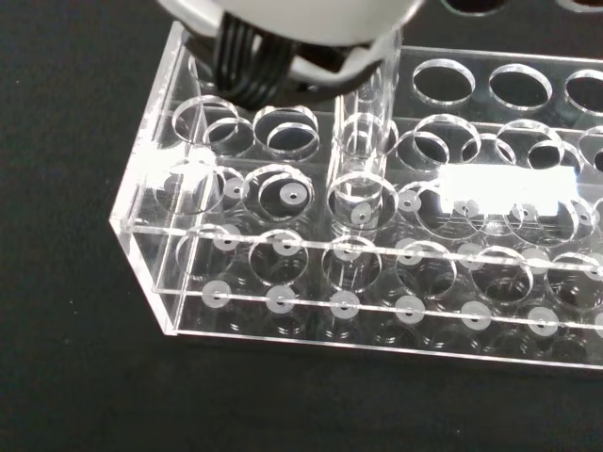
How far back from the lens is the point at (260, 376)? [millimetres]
Roughly 202 millimetres.
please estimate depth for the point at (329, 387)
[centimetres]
Its depth is about 20.0 centimetres.
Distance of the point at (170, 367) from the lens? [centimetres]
Close to 20.3 centimetres.
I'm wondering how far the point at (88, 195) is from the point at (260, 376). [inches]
The distance is about 4.2 inches.
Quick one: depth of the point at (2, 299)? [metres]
It's roughly 0.215 metres from the lens.
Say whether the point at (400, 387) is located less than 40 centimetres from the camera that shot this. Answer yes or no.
yes
